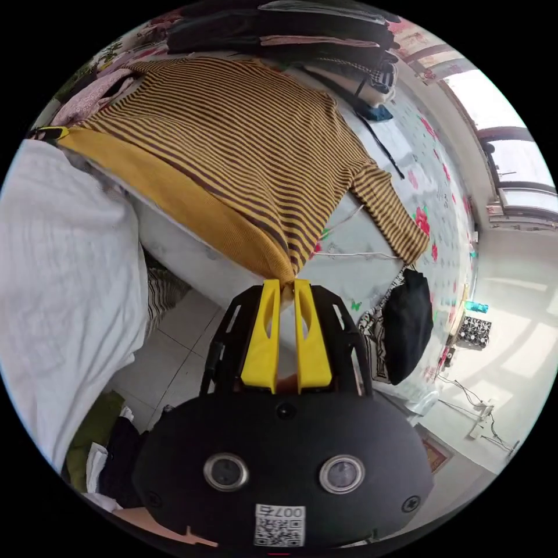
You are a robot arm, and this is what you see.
Looking at this photo, what's the depth of pixel (315, 414)? Answer in cm. Round it. Just the number.
4
